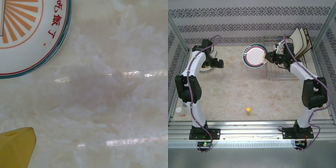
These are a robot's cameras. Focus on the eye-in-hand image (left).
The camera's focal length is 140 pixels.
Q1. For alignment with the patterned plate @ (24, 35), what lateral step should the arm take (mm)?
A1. 113 mm to the left

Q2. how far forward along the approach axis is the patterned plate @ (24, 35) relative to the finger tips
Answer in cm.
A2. 13.6 cm

